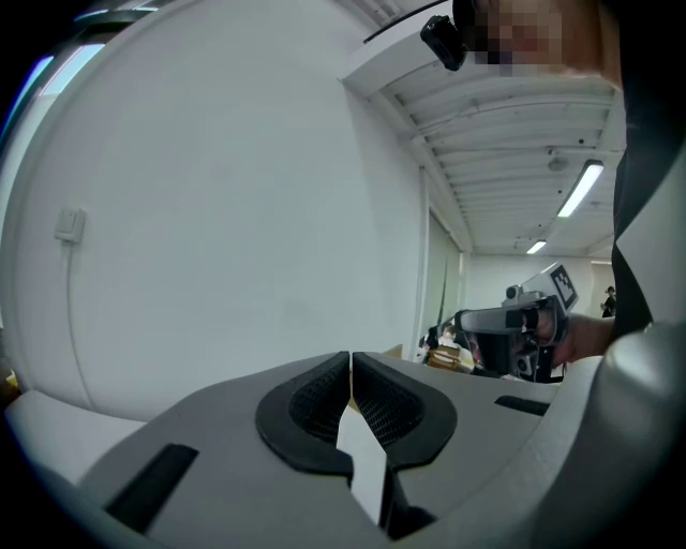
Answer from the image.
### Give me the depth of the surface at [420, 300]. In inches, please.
Looks like 53.8 inches.

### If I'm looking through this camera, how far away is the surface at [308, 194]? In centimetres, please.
58.2 centimetres from the camera.

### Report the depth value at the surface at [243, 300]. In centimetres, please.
44.7 centimetres.

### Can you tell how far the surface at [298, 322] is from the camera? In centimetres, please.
It's roughly 58.2 centimetres from the lens.

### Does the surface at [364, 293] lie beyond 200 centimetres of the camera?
No.

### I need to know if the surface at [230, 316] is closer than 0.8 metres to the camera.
Yes.

